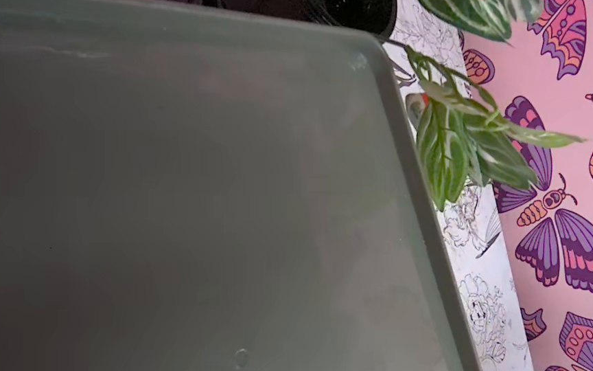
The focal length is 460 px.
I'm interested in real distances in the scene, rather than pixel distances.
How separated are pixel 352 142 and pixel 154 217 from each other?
0.077 metres

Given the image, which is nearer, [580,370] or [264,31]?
[264,31]

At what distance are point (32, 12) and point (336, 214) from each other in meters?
0.087

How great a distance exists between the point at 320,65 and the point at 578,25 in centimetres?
62.1

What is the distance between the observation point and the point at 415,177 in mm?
186

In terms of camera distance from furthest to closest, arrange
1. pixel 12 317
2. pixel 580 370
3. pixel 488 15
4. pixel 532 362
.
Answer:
pixel 532 362 → pixel 580 370 → pixel 488 15 → pixel 12 317

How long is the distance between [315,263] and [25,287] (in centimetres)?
7.1

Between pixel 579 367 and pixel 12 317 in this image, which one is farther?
pixel 579 367

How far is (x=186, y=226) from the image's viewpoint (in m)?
0.123

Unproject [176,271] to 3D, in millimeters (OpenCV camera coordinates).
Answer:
(-27, 20, 118)

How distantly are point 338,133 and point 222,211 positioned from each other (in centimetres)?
5.5

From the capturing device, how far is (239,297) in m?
0.126

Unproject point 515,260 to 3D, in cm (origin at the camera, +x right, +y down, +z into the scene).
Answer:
(36.0, 11.3, 69.9)

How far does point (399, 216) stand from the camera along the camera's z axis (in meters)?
0.176

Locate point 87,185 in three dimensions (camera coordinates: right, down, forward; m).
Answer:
(-0.043, 0.001, 0.112)

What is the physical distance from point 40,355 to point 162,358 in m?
0.023

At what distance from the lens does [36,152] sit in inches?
4.24

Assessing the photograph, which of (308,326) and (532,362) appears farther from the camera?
(532,362)

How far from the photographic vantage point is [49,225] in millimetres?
105

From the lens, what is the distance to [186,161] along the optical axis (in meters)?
0.128

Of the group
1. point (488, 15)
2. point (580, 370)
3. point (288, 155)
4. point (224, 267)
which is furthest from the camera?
point (580, 370)

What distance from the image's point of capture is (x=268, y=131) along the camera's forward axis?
148mm

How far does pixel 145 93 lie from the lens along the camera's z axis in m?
0.127
